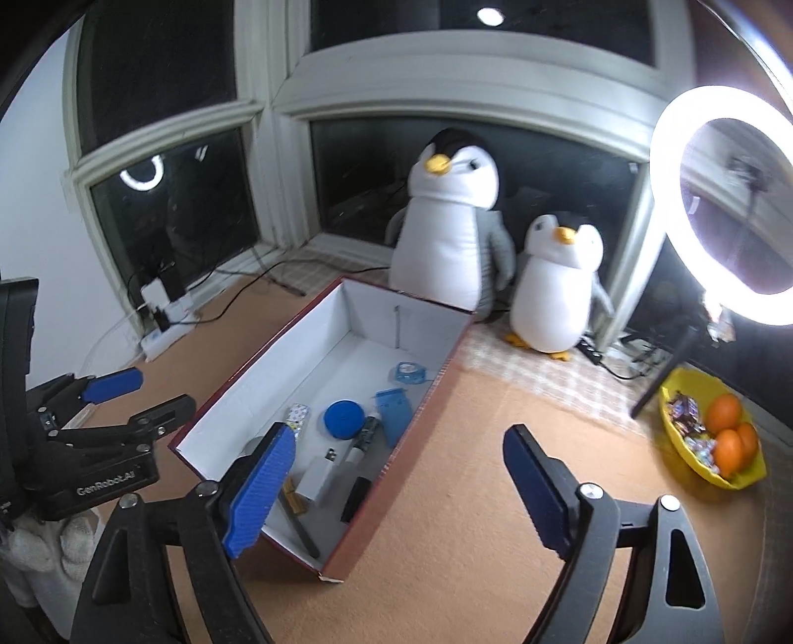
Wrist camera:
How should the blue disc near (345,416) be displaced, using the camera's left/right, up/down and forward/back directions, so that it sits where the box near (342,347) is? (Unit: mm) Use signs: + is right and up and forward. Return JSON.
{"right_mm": -21, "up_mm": 81, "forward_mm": 101}
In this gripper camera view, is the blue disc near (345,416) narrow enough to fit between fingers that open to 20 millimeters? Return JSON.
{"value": false}
